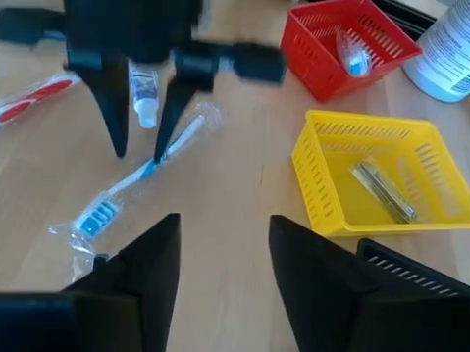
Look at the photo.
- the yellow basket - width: 0.156 m
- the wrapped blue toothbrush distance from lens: 0.267 m
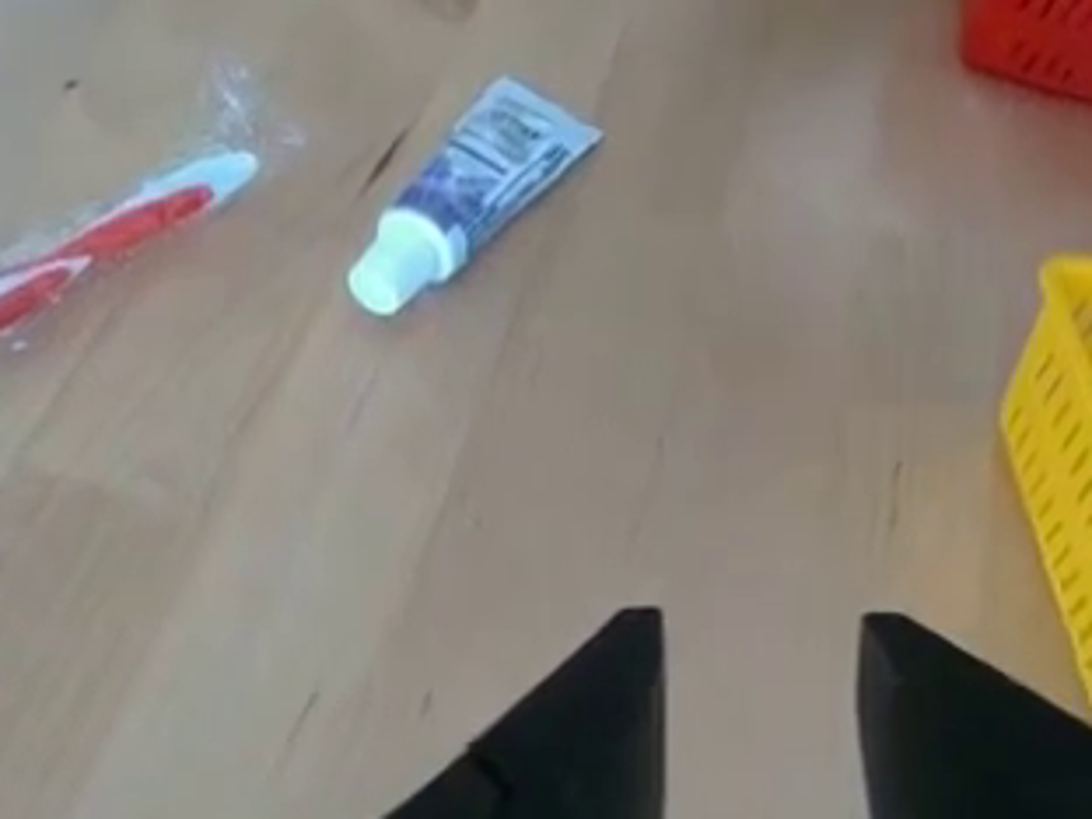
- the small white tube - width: 0.027 m
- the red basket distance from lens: 0.378 m
